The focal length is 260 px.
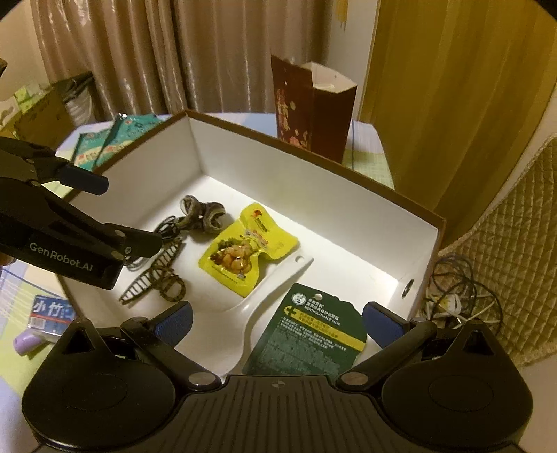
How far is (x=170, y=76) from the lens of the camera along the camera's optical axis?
1.095 m

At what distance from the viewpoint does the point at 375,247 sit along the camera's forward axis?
0.281 meters

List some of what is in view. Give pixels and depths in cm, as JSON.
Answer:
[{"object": "yellow snack pouch", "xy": [245, 254], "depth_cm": 29.0}, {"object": "green salve card", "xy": [313, 336], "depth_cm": 22.9}, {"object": "brown hair clip", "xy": [153, 280], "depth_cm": 27.7}, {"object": "white scoop", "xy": [261, 297], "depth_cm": 27.0}, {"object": "dark red paper bag", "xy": [309, 112], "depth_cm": 31.4}, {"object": "dark scrunchie", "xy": [204, 214], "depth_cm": 30.5}]

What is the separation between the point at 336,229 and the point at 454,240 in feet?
2.336

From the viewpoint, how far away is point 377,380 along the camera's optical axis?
0.182ft

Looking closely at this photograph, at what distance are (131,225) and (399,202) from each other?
13.10 inches

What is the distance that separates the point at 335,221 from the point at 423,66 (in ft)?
1.337

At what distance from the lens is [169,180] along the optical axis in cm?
35.0

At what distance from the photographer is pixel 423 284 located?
17.0 centimetres

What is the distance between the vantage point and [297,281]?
288 mm

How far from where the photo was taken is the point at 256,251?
0.965 feet

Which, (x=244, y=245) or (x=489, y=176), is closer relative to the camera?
(x=244, y=245)

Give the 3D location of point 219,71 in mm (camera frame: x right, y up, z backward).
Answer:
(-305, 907, -1162)

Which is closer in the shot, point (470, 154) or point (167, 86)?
point (470, 154)

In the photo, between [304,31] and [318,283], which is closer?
[318,283]

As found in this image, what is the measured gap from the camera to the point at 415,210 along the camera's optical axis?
0.210 meters

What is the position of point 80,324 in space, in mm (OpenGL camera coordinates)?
(-68, -29, -69)

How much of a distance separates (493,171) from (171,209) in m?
0.823
